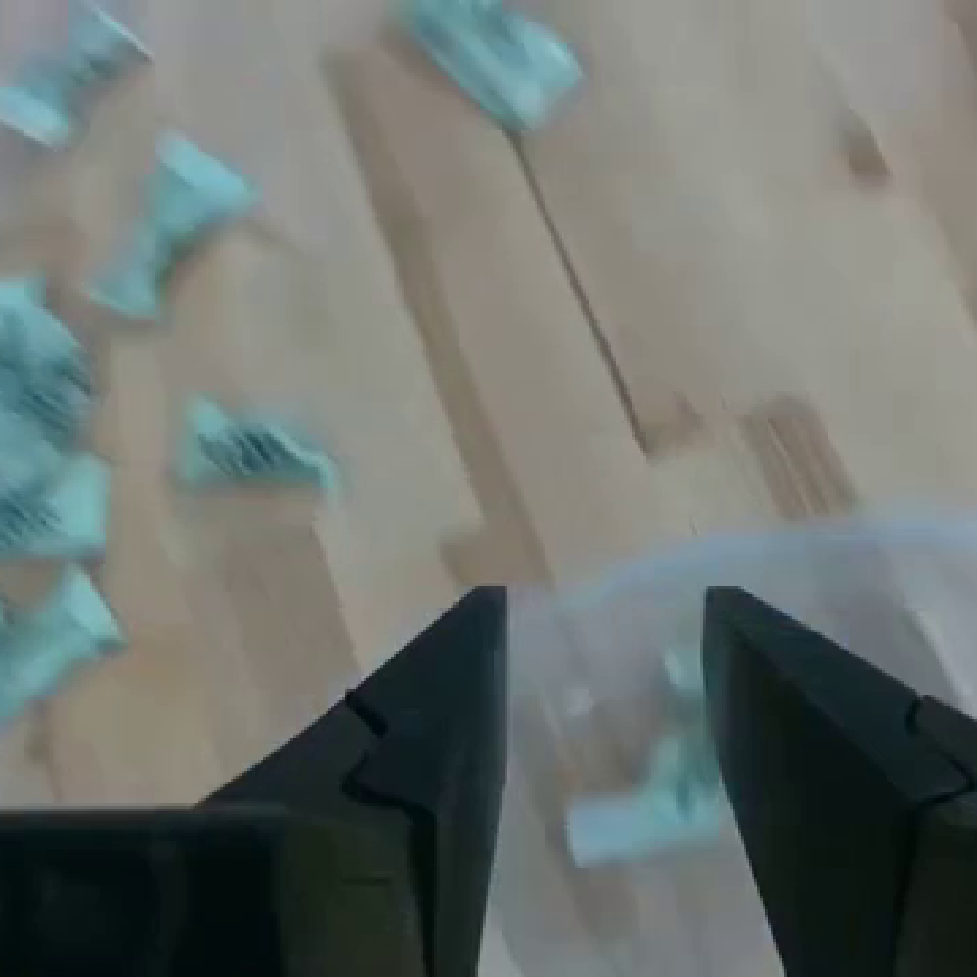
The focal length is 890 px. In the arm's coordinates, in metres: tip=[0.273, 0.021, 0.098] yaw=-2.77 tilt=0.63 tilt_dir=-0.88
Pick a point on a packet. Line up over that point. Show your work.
Packet: at (644, 799)
Spot straight below the gripper: (684, 664)
Offset right in the picture ≈ -0.011 m
Offset up in the picture ≈ -0.030 m
Picture right, in the arm's axes = (cos(yaw), sin(yaw)) = (cos(-2.77), sin(-2.77)) = (-0.932, -0.363)
Picture up, in the arm's axes = (-sin(yaw), cos(yaw)) = (0.363, -0.932)
Move = offset right × picture right + offset up × picture up = -0.011 × (-0.932, -0.363) + (-0.030) × (0.363, -0.932) = (-0.001, 0.032) m
New position = tip + move = (0.273, 0.021) + (-0.001, 0.032) = (0.272, 0.053) m
Length of the move = √((-0.001)² + 0.032²) = 0.032 m
Lined up before moving (within 0.02 m)? 0.032 ≥ 0.02, so no
